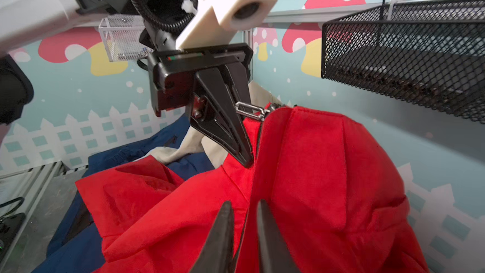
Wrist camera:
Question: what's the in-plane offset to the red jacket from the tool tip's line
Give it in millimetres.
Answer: 46 mm to the right, then 6 mm up

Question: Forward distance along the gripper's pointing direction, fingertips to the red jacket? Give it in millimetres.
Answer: 21 mm

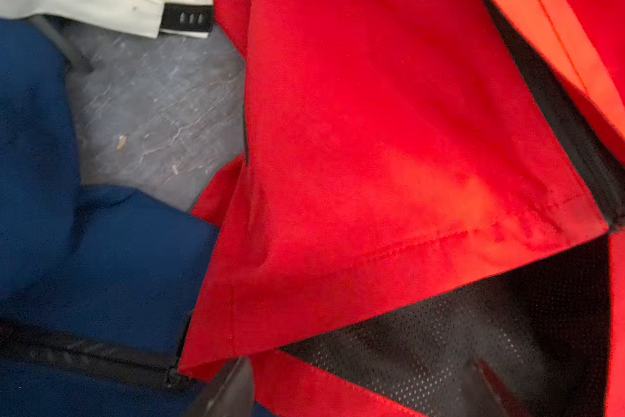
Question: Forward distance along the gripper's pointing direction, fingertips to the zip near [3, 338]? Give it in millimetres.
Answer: 42 mm

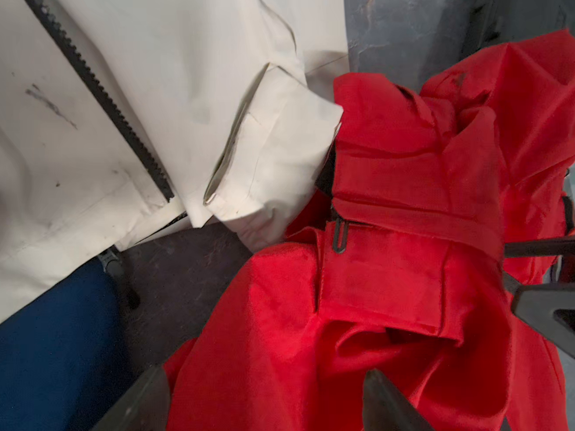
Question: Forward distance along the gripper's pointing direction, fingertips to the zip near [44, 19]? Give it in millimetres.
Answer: 100 mm

